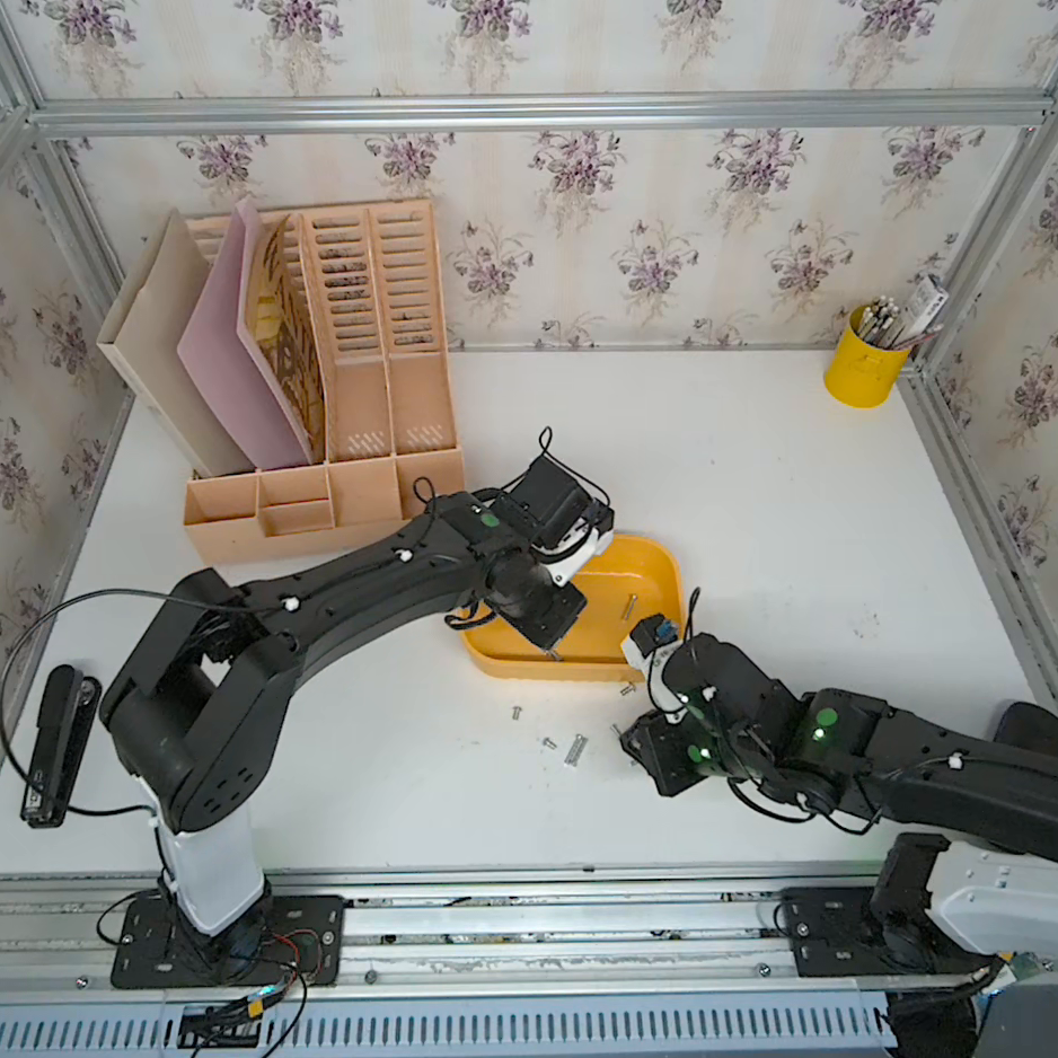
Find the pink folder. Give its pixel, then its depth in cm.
(241, 399), 95.1 cm
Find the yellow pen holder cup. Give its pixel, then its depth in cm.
(862, 371), 111.5 cm
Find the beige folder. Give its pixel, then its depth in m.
(147, 329), 0.848 m
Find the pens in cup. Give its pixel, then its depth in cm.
(904, 327), 109.2 cm
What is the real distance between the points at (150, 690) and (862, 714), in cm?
48.4
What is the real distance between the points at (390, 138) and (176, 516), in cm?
52.4
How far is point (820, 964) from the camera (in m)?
0.73
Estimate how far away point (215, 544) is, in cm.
96.0
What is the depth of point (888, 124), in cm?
101.3
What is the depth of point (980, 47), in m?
0.94
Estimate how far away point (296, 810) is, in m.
0.90
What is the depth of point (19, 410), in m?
0.96
